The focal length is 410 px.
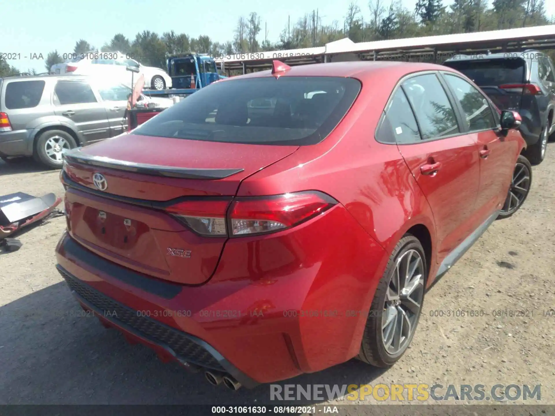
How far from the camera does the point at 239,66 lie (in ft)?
96.0

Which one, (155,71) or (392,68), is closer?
(392,68)

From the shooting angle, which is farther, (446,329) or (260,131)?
(446,329)

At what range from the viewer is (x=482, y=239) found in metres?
4.14

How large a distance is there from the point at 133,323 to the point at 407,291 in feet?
4.96

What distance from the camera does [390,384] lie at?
2.31 meters

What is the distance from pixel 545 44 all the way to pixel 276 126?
903 inches

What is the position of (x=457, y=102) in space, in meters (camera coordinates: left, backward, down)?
(-1.33, -3.05, -0.78)

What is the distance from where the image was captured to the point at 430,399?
2.20 meters

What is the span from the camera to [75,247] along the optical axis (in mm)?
2279

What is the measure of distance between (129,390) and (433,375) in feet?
5.64

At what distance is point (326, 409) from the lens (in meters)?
2.16

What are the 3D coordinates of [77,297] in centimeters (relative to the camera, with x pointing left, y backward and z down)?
(110, -226, 50)

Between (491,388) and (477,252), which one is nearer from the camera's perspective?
(491,388)

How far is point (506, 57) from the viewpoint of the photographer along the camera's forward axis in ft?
20.9

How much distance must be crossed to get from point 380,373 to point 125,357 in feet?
5.12

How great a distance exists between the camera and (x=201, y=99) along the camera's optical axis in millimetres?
2836

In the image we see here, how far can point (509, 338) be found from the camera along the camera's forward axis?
8.66ft

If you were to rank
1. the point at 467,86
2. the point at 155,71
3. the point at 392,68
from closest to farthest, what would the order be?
1. the point at 392,68
2. the point at 467,86
3. the point at 155,71

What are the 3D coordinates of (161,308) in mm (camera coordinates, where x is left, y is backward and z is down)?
(489, -1736, 426)

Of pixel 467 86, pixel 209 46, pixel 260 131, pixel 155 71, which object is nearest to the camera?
pixel 260 131

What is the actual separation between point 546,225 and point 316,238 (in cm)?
386

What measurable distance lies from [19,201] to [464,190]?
4546mm
